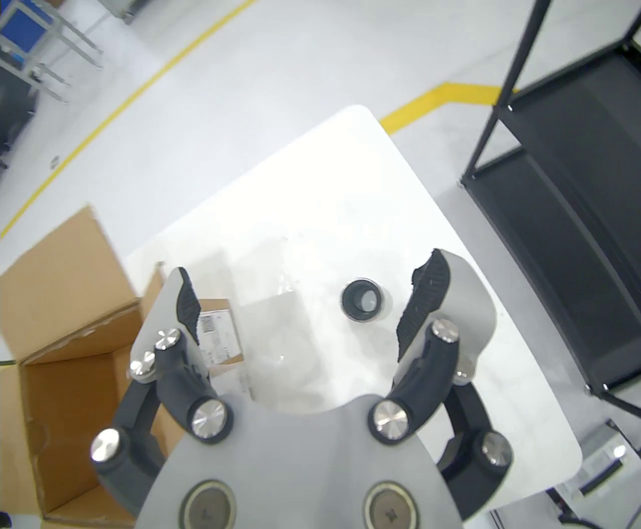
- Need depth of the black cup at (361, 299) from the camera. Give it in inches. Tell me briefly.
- In camera coordinates, the black cup at (361, 299) has a depth of 11.3 in.
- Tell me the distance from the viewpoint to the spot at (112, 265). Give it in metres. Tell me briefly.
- The distance from the camera to the spot at (112, 265) is 0.253 m.
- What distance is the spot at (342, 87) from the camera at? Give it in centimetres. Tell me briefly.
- The depth of the spot at (342, 87) is 110.2 cm.
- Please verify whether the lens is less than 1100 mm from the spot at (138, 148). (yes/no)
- No.
